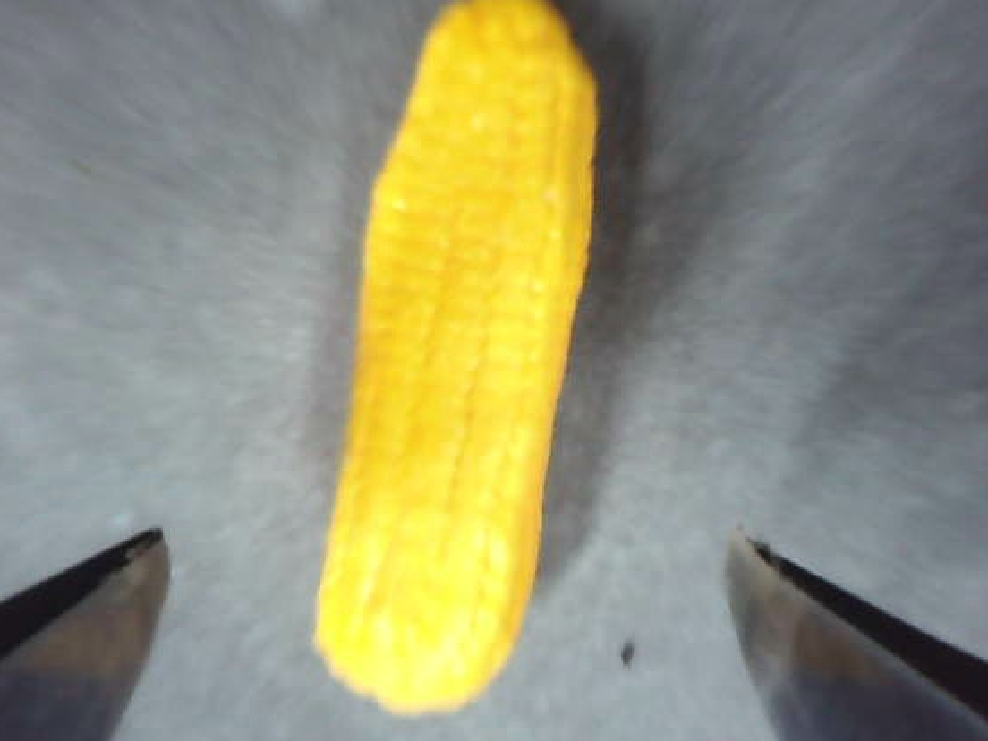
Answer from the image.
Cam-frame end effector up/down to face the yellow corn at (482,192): Up.
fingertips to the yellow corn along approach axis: 1.1 in.
